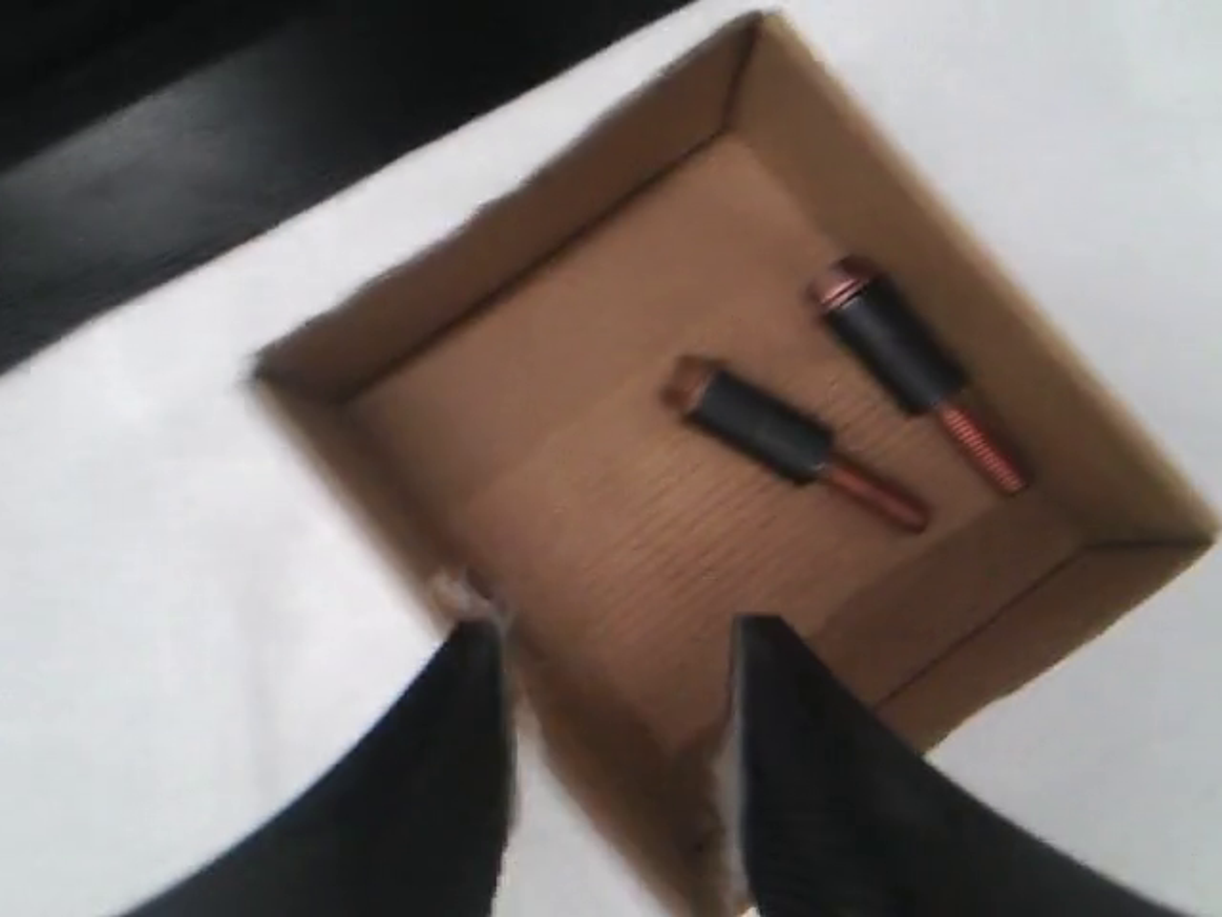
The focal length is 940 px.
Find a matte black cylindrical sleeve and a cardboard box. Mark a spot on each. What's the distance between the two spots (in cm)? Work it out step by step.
Matte black cylindrical sleeve: at (875, 323), depth ≈ 25.1 cm
Cardboard box: at (472, 400), depth ≈ 25.1 cm
Gap in the image plane ≈ 10.9 cm
Depth gap = 25.1 - 25.1 = 0.0 cm
Distance = √(gap in the image plane² + depth gap²) = √(10.9² + 0.0²) = 10.9 cm
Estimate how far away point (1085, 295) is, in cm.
26.3
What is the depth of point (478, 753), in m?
0.09
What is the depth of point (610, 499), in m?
0.25
